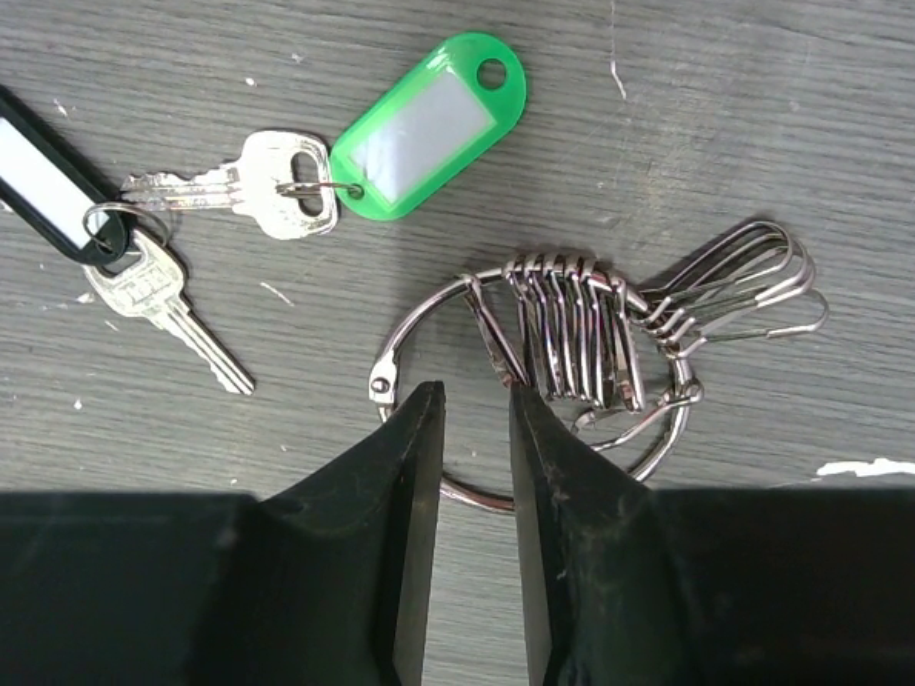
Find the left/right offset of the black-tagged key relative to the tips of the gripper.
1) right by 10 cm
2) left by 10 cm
2)
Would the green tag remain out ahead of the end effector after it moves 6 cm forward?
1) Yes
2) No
2)
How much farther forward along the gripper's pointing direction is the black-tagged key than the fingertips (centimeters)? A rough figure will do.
3 cm
